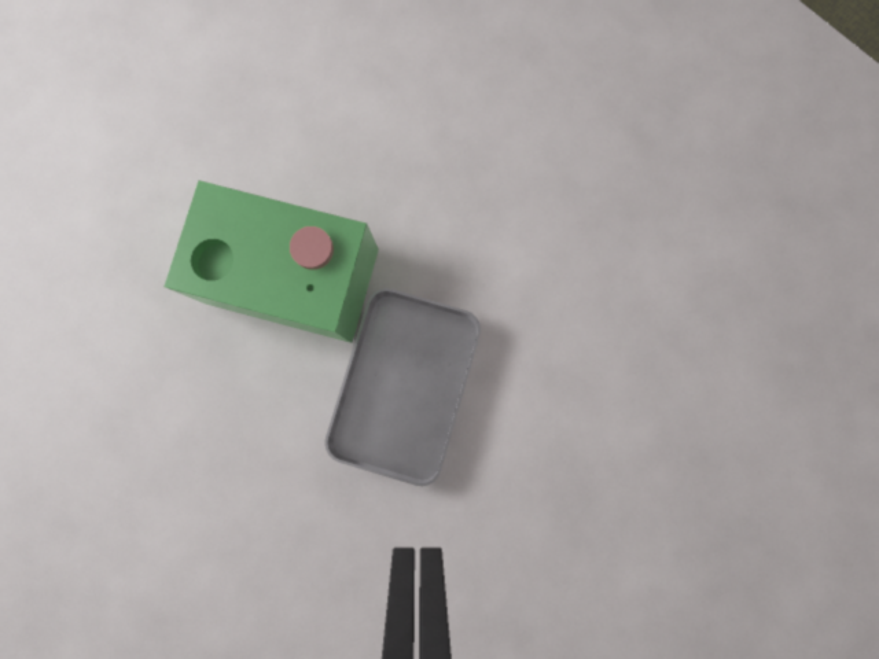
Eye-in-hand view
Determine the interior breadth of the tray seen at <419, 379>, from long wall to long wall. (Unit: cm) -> 7.3 centimeters.
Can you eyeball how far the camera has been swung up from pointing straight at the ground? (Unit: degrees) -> 7 degrees.
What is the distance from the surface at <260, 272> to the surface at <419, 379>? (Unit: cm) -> 12.6 centimeters.
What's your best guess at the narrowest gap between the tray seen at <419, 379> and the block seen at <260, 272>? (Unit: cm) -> 0.5 centimeters.
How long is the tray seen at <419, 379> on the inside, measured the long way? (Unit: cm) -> 11.3 centimeters.
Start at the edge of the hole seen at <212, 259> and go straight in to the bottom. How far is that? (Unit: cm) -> 1.2 centimeters.
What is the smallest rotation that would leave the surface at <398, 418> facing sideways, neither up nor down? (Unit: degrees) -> 90 degrees.
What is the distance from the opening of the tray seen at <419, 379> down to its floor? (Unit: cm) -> 1.9 centimeters.
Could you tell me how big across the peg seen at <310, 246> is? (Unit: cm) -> 2.4 centimeters.
